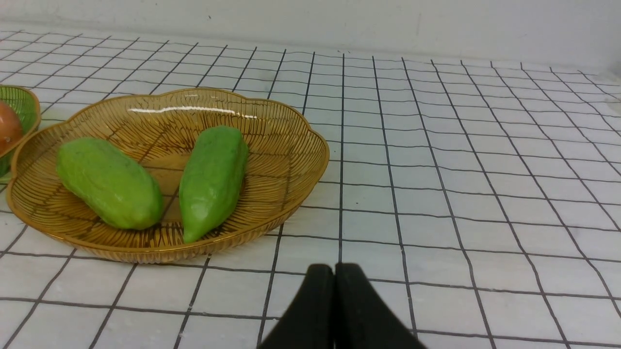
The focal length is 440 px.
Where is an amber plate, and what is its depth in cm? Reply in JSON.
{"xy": [291, 145], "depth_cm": 44.1}
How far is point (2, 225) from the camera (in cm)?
34.1
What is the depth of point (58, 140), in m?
0.400
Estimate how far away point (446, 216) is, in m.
0.391
